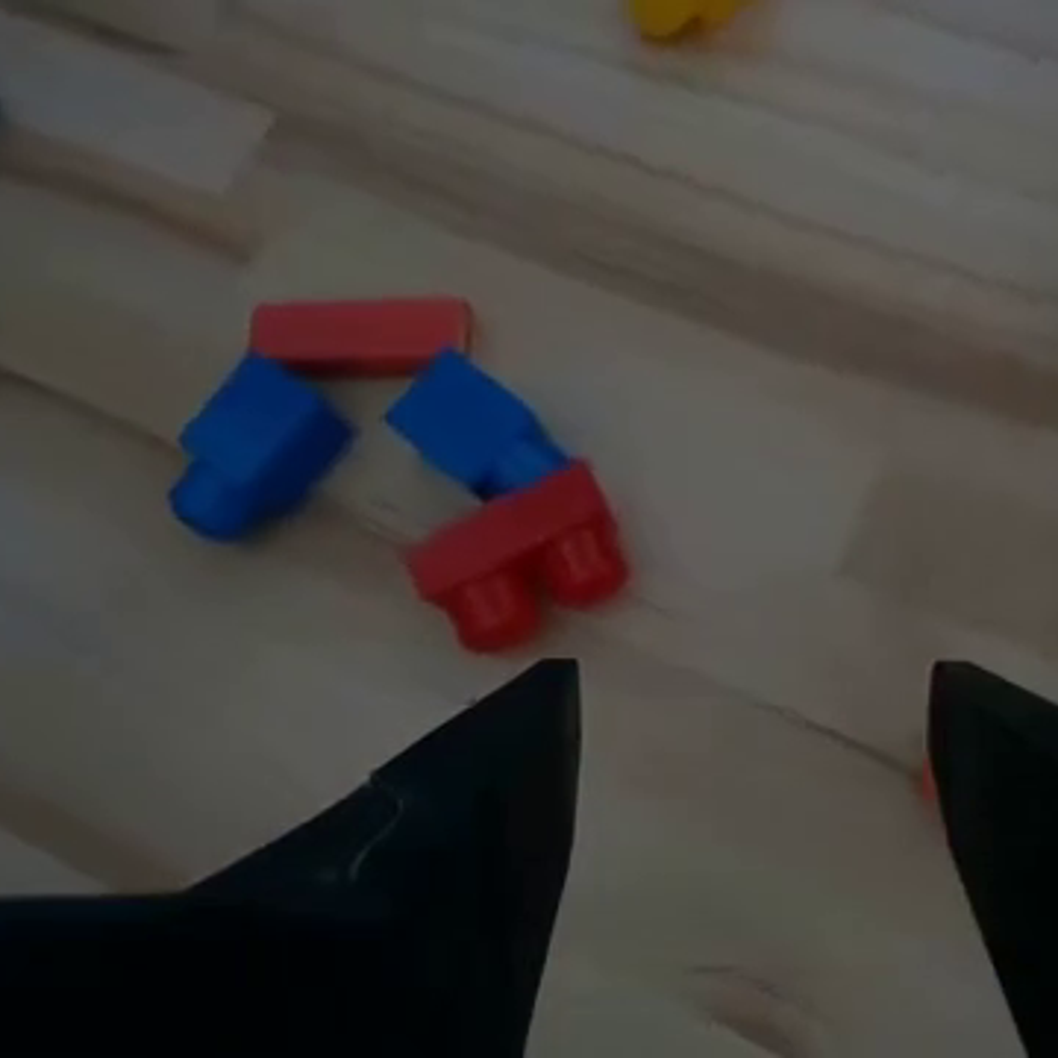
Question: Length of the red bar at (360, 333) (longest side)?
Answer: Looks like 80 millimetres.

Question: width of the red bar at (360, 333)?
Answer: Roughly 26 millimetres.

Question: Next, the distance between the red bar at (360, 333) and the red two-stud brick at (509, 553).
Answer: Around 105 millimetres.

